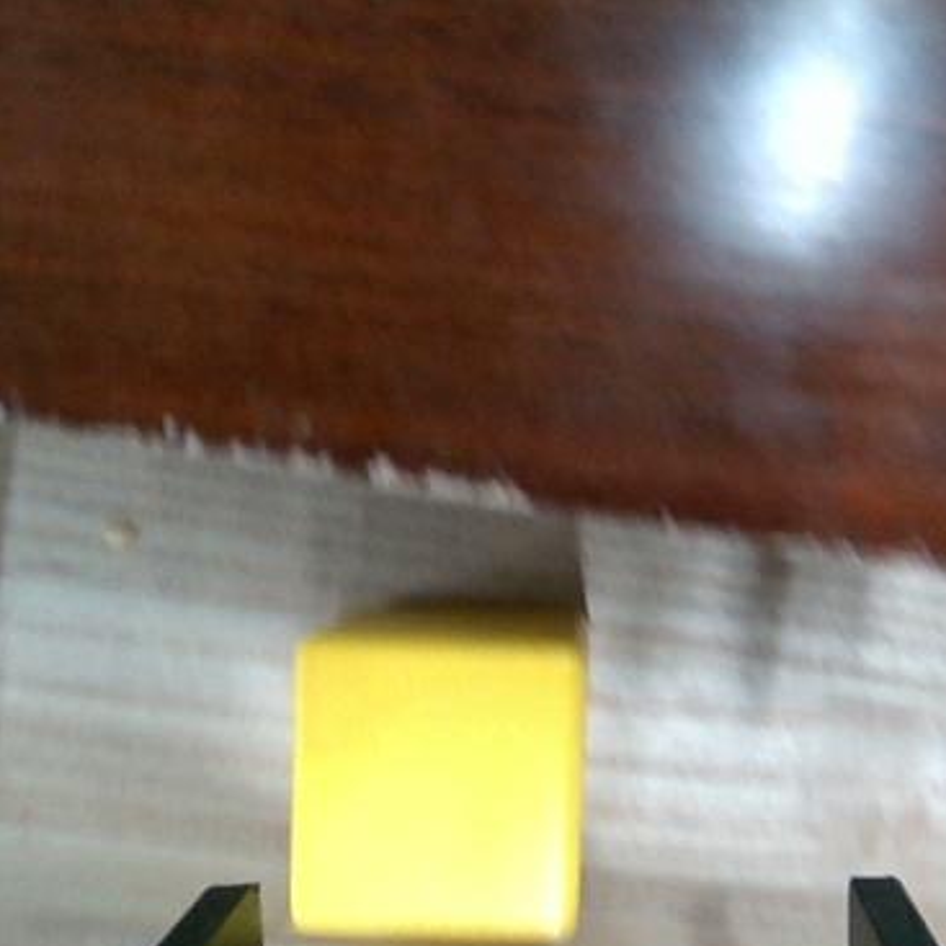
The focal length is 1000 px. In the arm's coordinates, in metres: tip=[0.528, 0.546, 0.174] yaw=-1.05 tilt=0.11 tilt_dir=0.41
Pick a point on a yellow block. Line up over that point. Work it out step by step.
Yellow block: pixel (436, 828)
Going straight down, the gripper lands at: (558, 885)
Gap right in the image ≈ -0.020 m
Gap up in the image ≈ 0.011 m
Image right, in the arm's axes = (cos(yaw), sin(yaw)) = (cos(-1.05), sin(-1.05)) = (0.498, -0.867)
Image up, in the arm's axes = (-sin(yaw), cos(yaw)) = (0.867, 0.498)
Move = gap right · image right + gap up · image up = -0.020 · (0.498, -0.867) + 0.011 · (0.867, 0.498) = (0.000, 0.023) m
Target = tip + move = (0.528, 0.546) + (0.000, 0.023) = (0.528, 0.569) m
Length of the move = √(0.000² + 0.023²) = 0.023 m
Lined up already (within 0.02 m)? 0.023 ≥ 0.02, so no
